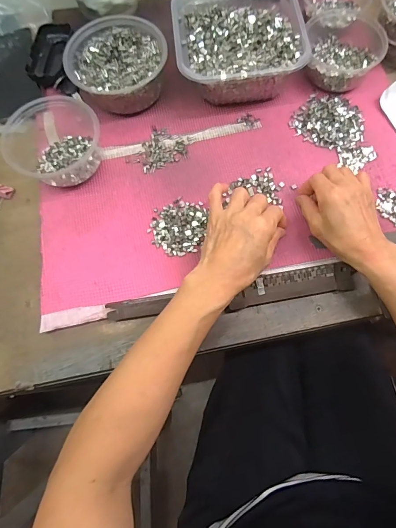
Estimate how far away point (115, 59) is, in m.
0.450
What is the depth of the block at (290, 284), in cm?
40.7
